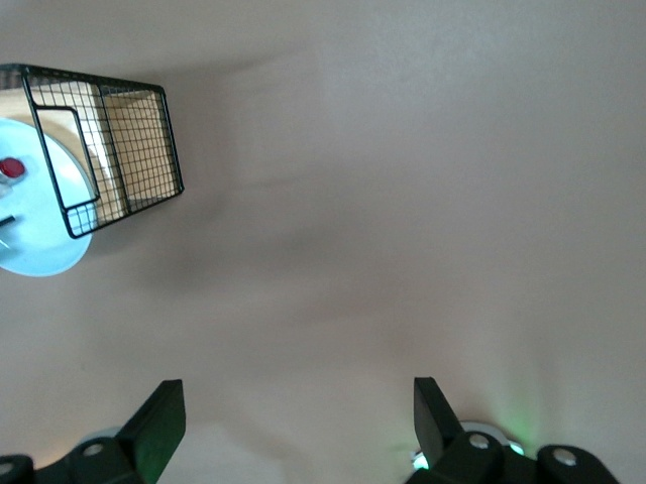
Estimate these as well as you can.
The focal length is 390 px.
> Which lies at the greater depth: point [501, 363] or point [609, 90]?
point [501, 363]
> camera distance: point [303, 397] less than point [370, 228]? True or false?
false
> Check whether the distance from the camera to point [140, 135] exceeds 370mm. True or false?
true
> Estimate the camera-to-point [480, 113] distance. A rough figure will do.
529mm
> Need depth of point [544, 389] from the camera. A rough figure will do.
654mm
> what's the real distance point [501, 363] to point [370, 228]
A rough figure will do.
320mm
